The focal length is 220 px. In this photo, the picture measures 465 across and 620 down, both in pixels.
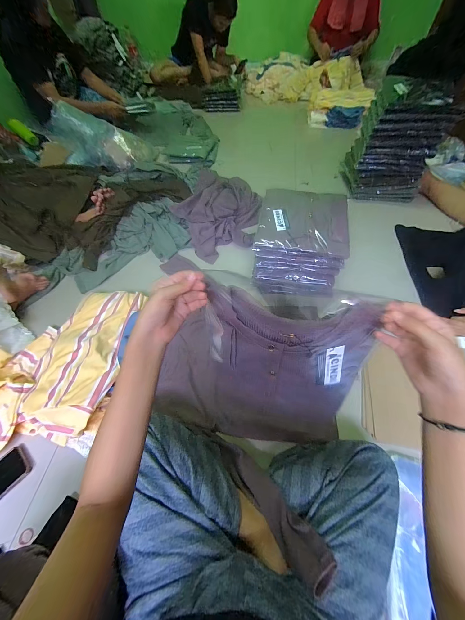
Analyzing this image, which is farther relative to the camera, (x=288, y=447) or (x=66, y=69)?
(x=66, y=69)

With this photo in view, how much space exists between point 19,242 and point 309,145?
163.9 centimetres

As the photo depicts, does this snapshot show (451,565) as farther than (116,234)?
No

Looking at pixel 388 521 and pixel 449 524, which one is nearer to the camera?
pixel 449 524

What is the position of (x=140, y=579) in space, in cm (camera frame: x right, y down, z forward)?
(-14.5, 42.7, 35.6)

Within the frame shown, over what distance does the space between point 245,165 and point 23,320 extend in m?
1.325

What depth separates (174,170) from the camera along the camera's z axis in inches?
46.45

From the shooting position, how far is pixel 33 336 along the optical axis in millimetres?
763

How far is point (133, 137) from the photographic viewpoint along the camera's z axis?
1273 mm

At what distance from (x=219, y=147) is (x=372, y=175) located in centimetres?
96.8

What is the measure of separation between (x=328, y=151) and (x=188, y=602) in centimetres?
181.5

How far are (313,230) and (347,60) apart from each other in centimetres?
223.6

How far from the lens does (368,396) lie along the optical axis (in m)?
0.606

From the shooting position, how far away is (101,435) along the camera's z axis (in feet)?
0.876

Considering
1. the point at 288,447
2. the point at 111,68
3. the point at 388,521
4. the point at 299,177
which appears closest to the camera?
the point at 388,521

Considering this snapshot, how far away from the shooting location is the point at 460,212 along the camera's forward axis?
3.172ft

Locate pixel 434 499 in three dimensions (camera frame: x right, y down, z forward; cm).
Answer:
(21.8, 20.5, 24.3)

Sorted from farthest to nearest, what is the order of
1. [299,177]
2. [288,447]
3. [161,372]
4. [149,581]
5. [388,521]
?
[299,177], [161,372], [288,447], [388,521], [149,581]

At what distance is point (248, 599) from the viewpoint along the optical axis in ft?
1.009

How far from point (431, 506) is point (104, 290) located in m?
0.996

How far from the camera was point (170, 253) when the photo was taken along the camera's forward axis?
94.3 cm

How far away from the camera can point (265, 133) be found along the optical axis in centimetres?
160.6

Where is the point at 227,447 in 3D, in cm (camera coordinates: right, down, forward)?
(-1.1, 33.6, 55.0)
